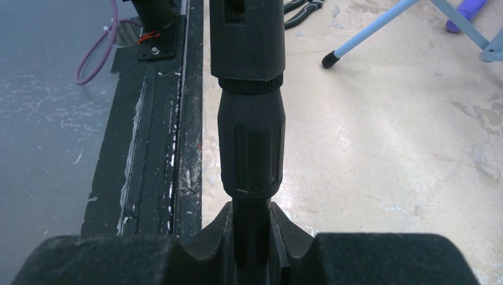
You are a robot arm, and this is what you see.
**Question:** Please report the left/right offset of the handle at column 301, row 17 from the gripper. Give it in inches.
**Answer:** Right 3.6 inches

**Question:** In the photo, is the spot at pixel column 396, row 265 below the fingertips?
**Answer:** Yes

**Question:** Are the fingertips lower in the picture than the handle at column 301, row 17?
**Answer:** Yes

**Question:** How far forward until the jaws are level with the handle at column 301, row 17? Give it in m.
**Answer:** About 0.432 metres

